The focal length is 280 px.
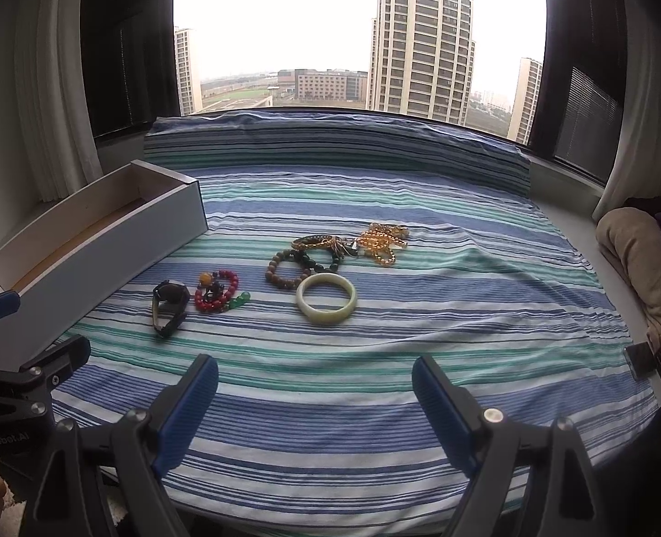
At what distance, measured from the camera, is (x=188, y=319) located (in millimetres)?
321

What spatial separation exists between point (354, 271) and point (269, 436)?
25.3 centimetres

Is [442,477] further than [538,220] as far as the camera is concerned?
No

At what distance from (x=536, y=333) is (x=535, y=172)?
0.66m

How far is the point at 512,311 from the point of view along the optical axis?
0.36 m

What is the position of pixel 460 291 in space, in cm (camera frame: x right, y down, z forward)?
(19.4, 3.2, 38.6)

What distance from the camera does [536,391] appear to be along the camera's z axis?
256 millimetres

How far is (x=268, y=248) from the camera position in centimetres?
43.8

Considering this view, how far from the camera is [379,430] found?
0.23 meters

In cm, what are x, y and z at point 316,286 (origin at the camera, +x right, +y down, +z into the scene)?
(-1.8, 2.5, 37.8)

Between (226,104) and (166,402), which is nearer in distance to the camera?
(166,402)

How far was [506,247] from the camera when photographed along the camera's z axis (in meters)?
0.48

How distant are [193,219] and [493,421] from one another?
47.9 centimetres

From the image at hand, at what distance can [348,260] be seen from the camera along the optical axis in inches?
16.68

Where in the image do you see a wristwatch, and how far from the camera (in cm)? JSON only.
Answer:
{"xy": [169, 307], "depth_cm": 33.2}

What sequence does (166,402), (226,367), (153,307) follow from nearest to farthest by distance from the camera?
1. (166,402)
2. (226,367)
3. (153,307)

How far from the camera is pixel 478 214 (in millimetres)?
573

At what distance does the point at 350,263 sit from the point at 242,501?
0.34m
